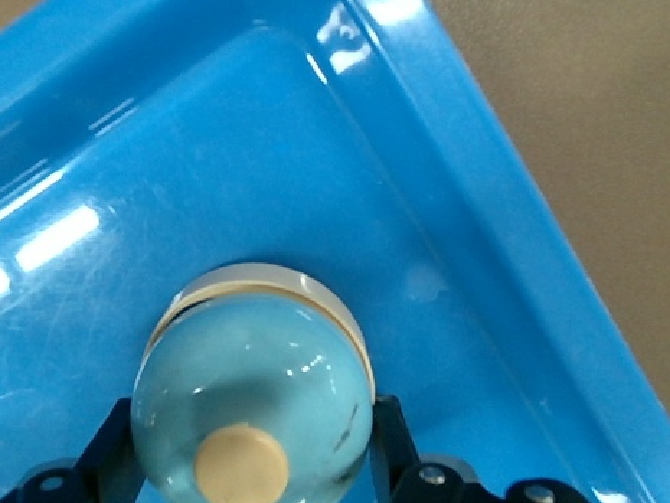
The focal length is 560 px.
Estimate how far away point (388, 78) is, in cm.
12.0
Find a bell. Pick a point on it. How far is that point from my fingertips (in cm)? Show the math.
Where the fingertips would meet: at (256, 420), depth ≈ 16.4 cm
Bell: at (255, 424), depth ≈ 12.0 cm
Ahead = object depth − fingertip depth = 12.0 − 16.4 = -4.4 cm
Right of the fingertips ≈ 0.3 cm
Down from the fingertips ≈ -1.5 cm
Straight-line distance = √(ahead² + right² + down²) = √((-4.4)² + 0.3² + (-1.5)²) = 4.7 cm
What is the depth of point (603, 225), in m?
0.154
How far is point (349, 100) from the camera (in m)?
0.144
